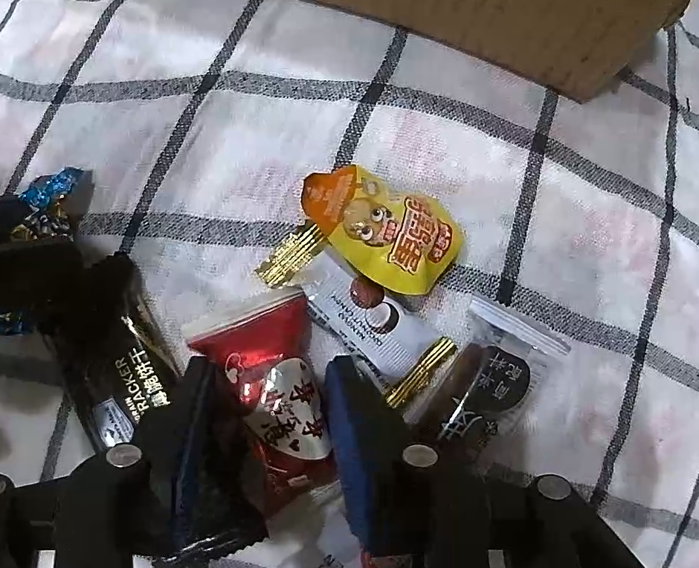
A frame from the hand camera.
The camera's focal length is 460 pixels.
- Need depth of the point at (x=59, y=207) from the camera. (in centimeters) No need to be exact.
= 12
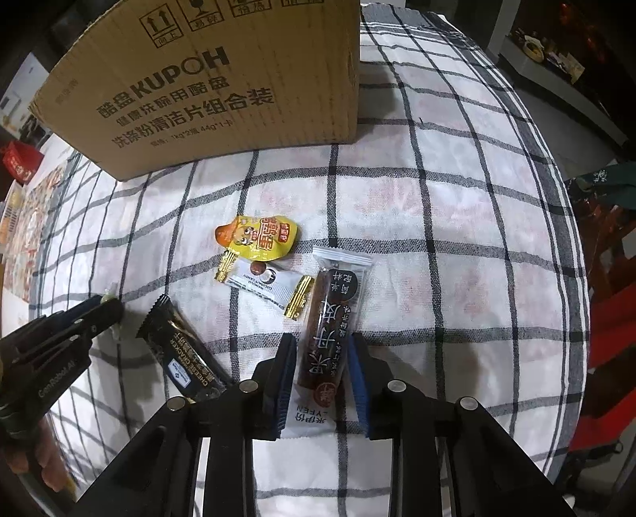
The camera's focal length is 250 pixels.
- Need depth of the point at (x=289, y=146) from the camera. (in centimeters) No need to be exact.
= 16
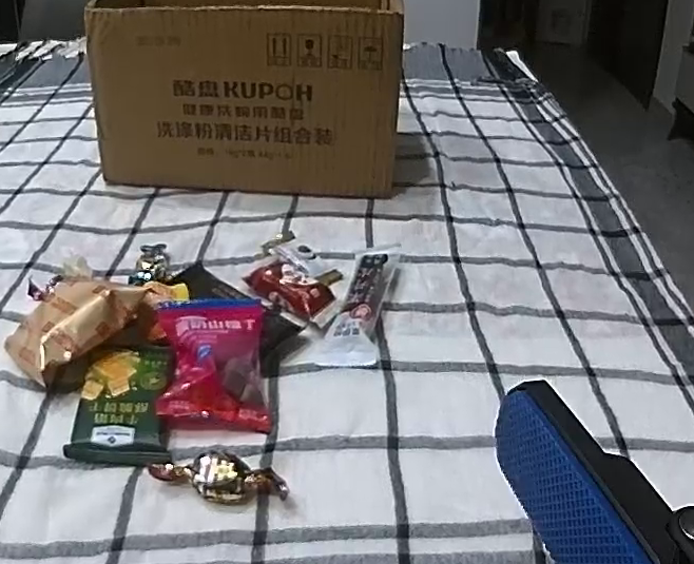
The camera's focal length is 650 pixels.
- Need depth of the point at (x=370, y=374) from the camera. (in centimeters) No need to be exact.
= 36
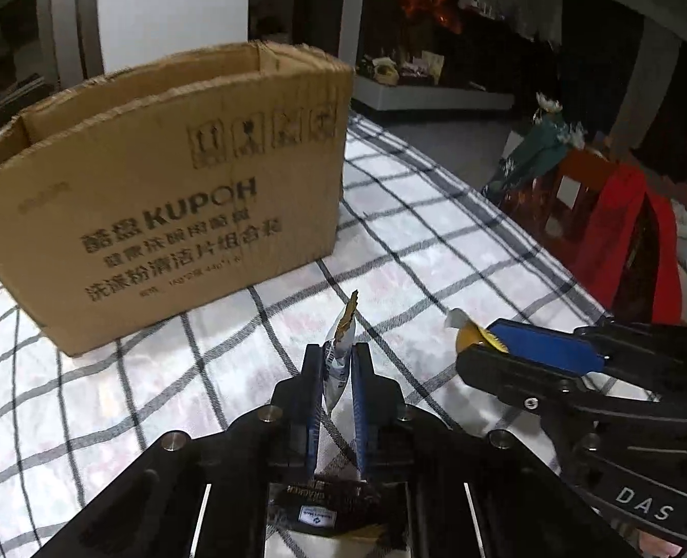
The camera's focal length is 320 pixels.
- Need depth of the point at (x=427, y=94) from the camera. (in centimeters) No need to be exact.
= 212
